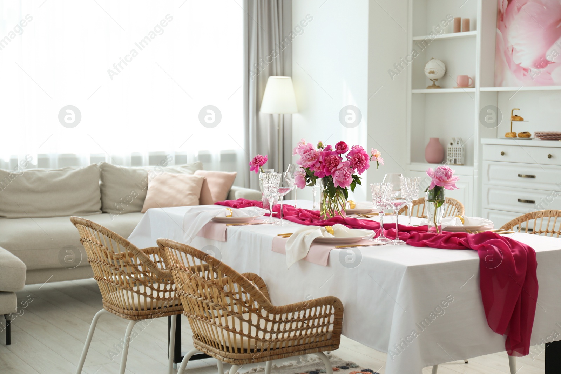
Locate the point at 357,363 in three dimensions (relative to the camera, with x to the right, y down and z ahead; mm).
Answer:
(385, 878, 2922)

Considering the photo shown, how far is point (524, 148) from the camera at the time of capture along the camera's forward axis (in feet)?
13.1

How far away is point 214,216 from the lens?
2.59 meters

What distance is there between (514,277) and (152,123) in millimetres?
3985

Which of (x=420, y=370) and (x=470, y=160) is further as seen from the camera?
(x=470, y=160)

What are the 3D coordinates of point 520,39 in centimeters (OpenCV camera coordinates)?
(180, -111, 439)

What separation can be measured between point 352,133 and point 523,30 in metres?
1.54

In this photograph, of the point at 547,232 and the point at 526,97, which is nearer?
the point at 547,232

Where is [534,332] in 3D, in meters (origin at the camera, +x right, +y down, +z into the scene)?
(0.82, 0.47, 1.88)

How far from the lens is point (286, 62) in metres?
5.82

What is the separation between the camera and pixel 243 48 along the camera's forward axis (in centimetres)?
557

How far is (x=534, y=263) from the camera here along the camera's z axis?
1835 mm

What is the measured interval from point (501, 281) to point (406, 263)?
0.33 m

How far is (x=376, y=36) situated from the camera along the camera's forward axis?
15.8ft

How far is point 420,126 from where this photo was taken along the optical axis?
5.23 m

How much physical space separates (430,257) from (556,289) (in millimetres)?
467

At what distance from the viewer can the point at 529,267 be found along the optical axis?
1830 mm

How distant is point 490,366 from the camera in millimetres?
2867

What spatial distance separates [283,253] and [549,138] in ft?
8.66

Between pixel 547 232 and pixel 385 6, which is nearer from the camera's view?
pixel 547 232

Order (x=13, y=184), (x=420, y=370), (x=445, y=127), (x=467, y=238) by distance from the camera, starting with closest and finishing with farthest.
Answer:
(x=420, y=370), (x=467, y=238), (x=13, y=184), (x=445, y=127)

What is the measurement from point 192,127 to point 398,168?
190 cm

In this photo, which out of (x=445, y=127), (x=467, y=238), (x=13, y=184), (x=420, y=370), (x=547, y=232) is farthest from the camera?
(x=445, y=127)
